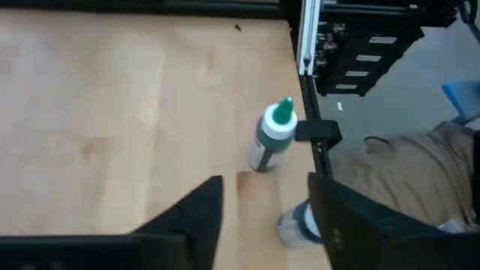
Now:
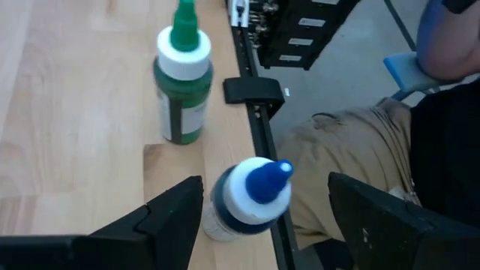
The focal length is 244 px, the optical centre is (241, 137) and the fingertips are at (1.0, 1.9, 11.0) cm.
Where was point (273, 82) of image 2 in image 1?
[333, 124]
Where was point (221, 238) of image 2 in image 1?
[295, 244]
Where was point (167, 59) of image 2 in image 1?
[269, 128]
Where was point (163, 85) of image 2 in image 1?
[262, 140]
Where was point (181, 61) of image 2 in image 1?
[279, 130]
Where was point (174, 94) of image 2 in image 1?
[269, 146]
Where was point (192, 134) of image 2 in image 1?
[272, 166]
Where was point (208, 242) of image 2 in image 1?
[283, 247]
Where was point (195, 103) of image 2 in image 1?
[280, 151]
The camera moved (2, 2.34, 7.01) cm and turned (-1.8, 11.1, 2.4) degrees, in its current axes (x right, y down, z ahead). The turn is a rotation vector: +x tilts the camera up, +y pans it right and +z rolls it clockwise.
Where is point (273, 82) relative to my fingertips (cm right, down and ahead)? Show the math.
Match in image 1: (333, 124)
Lens distortion: small
Corrected for the turn = (333, 124) rotated by (1.8, -11.1, -2.4) degrees = (282, 114)
Shift in y = 114 - 82 = 32 px
Pixels from centre = 114 - 137 = -23 px
Depth = (focal length * move down - pixels from centre * move ahead) / shift = (244 * 2.34 - (-23) * 7.01) / 32 = (570.96 - (-161.23)) / 32 = 732.19 / 32 = 22.9 cm
Right of the camera = (x - centre x) * depth / focal length = (273 - 241) * 22.9 / 244 = 3.0 cm
Down from the camera = (y - centre y) * depth / focal length = (82 - 137) * 22.9 / 244 = -5.2 cm
Offset = (right, down, depth) - fingertips = (3.0, -5.2, 22.9) - (1.0, 1.9, 11.0) = (2.0, -7.1, 11.9) cm
Between the fingers? no
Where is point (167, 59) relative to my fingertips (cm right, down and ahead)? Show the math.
Match in image 1: (269, 128)
Lens distortion: small
Corrected for the turn = (269, 128) rotated by (1.8, -11.1, -2.4) degrees = (221, 120)
Shift in y = 120 - 59 = 61 px
Pixels from centre = 120 - 137 = -17 px
Depth = (focal length * move down - pixels from centre * move ahead) / shift = (244 * 2.34 - (-17) * 7.01) / 61 = (570.96 - (-119.17)) / 61 = 690.13 / 61 = 11.3 cm
Right of the camera = (x - centre x) * depth / focal length = (167 - 241) * 11.3 / 244 = -3.4 cm
Down from the camera = (y - centre y) * depth / focal length = (59 - 137) * 11.3 / 244 = -3.6 cm
Offset = (right, down, depth) - fingertips = (-3.4, -3.6, 11.3) - (1.0, 1.9, 11.0) = (-4.4, -5.5, 0.3) cm
Between the fingers? no
